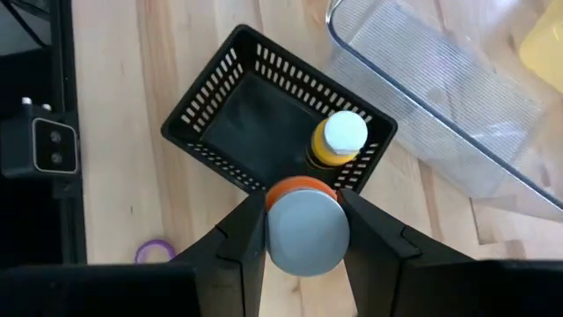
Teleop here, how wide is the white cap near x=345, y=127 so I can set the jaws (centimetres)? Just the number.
2.6

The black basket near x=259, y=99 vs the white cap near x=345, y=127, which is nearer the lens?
white cap

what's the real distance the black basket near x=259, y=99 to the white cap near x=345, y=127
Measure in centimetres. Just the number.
12.5

